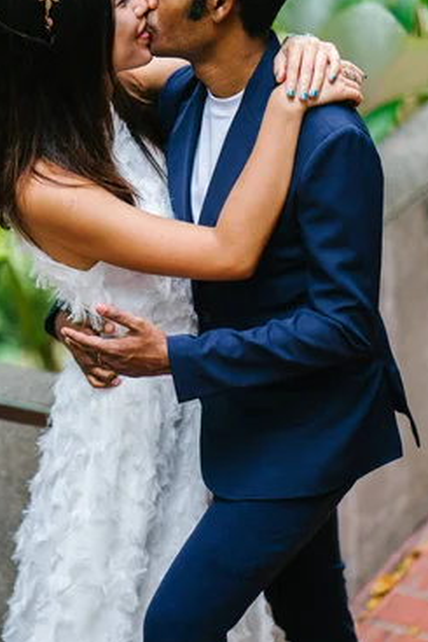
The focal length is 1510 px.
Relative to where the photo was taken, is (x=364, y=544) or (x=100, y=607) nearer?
(x=100, y=607)

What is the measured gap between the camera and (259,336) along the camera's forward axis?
8.05ft

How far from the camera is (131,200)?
2644 mm

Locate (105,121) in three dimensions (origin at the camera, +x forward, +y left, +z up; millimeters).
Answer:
(2628, 190, 349)

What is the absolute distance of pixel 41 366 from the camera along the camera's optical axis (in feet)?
15.6

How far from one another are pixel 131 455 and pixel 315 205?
65 cm

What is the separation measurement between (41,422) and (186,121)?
26.9 inches

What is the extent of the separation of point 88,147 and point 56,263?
22 cm

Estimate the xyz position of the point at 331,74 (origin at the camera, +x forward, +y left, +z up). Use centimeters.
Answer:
(246, -19, 40)

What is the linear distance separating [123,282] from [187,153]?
260 mm

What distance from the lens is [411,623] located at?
396 cm

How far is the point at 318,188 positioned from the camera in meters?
2.40

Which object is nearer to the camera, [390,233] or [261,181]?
[261,181]

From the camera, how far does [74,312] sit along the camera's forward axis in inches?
107

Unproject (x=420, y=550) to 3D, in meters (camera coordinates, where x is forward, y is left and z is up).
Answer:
(4.26, -0.57, -0.64)

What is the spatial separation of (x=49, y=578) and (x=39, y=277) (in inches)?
22.0

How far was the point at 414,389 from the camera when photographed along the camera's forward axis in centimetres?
419

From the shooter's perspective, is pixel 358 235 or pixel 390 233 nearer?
pixel 358 235

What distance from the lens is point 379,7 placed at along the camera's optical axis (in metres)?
3.96

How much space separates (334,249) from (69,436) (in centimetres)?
70

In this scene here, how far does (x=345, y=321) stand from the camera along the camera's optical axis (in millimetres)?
2428
